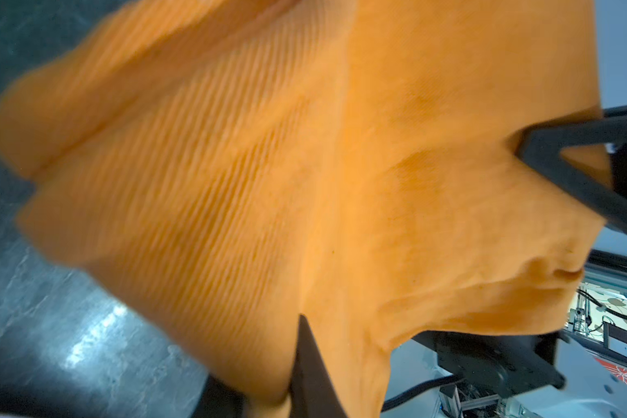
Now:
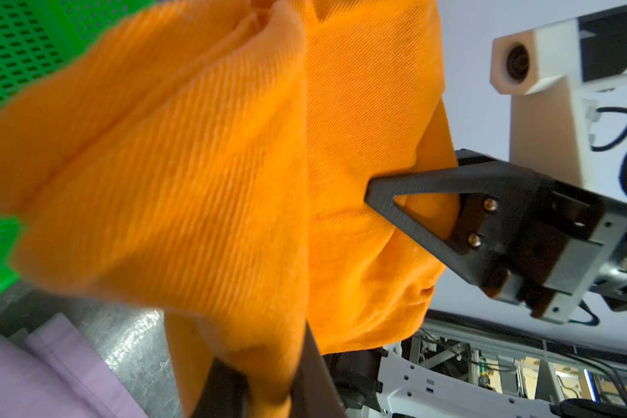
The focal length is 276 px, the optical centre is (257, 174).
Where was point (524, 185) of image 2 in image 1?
moved
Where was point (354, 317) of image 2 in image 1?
moved
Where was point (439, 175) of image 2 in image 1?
moved
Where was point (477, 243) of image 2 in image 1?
moved
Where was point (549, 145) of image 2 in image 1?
out of view
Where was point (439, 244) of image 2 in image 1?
moved
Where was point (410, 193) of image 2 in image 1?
moved
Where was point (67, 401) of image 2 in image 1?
out of view
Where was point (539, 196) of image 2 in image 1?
out of view
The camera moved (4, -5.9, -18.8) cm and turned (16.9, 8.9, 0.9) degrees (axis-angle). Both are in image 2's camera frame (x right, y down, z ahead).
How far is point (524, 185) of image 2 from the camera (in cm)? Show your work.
Match in image 1: it moved, so can't triangulate
Depth by eye ≈ 12.2 cm
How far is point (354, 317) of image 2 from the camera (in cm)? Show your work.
Match in image 1: it moved, so can't triangulate
Depth by eye ≈ 16.9 cm
